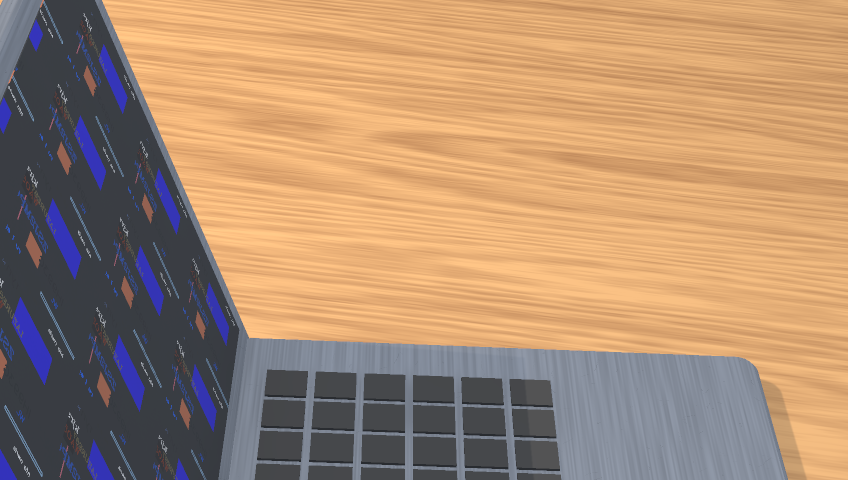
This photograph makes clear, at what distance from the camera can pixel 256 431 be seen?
0.658 m

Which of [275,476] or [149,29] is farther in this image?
[149,29]

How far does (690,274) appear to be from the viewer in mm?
787

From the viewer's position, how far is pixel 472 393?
683 mm

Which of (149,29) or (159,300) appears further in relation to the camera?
(149,29)

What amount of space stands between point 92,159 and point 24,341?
4.28 inches

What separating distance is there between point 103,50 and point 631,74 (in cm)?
40.3

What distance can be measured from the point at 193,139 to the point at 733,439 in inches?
12.90

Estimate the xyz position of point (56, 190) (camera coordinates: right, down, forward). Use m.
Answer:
(-0.111, -0.015, 0.535)

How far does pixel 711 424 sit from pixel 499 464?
0.088m

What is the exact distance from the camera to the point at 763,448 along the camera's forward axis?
2.185 feet

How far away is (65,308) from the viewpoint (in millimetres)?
517

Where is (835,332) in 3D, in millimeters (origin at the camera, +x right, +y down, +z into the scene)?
(176, 40, 755)

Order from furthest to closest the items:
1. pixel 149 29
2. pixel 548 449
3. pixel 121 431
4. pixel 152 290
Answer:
pixel 149 29
pixel 548 449
pixel 152 290
pixel 121 431

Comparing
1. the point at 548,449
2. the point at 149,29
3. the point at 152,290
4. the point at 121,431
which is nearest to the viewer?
the point at 121,431

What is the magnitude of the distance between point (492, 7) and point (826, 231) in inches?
10.77

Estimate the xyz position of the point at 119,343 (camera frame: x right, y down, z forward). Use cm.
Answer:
(-9.6, 3.3, 55.6)

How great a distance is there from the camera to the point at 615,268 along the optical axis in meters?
0.788

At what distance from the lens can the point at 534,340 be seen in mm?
738

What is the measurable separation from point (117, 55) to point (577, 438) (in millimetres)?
221

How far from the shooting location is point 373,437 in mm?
658

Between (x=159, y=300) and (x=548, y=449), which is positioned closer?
(x=159, y=300)

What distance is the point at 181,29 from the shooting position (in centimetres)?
96.8
